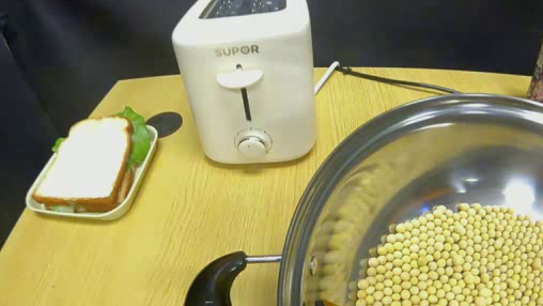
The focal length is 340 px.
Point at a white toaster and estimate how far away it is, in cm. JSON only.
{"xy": [244, 30], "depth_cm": 25.4}
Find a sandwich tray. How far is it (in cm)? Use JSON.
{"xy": [115, 212], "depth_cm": 30.1}
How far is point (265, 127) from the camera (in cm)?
31.1
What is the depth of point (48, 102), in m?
0.646
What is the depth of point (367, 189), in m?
0.186
